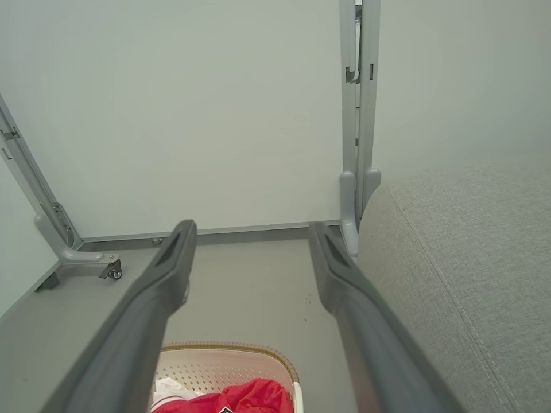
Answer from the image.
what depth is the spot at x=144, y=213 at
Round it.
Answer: roughly 0.90 metres
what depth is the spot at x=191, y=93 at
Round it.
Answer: roughly 0.71 metres
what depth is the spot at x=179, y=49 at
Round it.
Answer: roughly 0.66 metres
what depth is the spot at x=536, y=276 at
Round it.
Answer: roughly 0.28 metres
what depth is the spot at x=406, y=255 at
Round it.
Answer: roughly 0.39 metres
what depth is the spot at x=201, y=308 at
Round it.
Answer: roughly 0.74 metres
